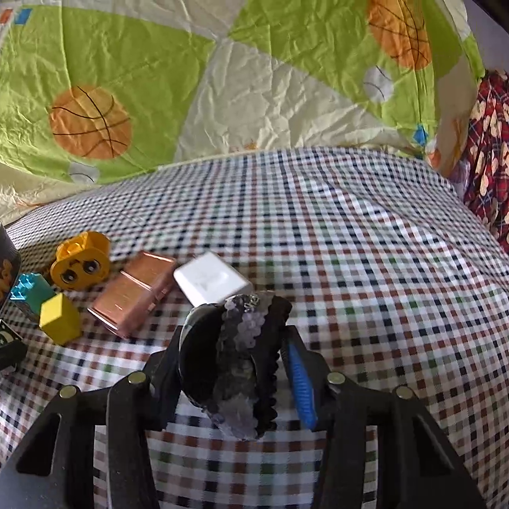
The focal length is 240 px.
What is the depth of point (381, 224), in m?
0.213
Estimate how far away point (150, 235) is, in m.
0.245
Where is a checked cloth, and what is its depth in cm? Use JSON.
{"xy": [398, 285], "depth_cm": 15.7}
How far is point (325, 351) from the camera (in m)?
0.133
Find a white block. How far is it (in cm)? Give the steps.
Position in the image: (206, 280)
Opposite edges: (186, 295), (234, 269)
Size in the image = sqrt((234 - 186)**2 + (295 - 269)**2) = 55 px
True size ~ 3.7 cm
Distance from the camera = focal length * true size / size in the image = 240 * 3.7 / 55 = 16.1 cm
